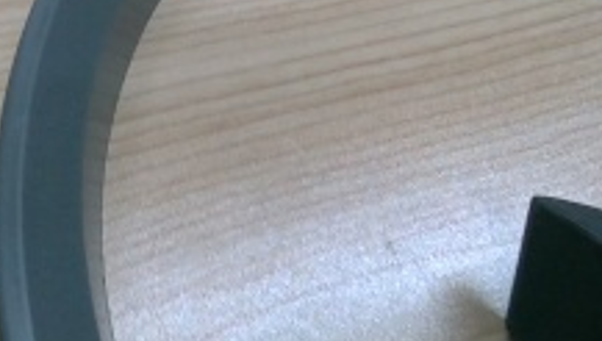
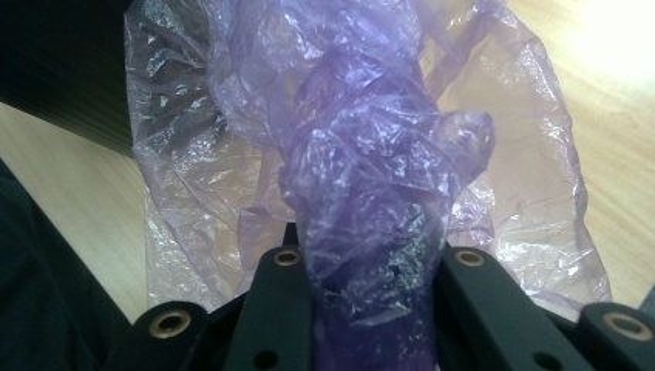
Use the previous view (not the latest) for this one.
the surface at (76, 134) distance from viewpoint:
3.8 in
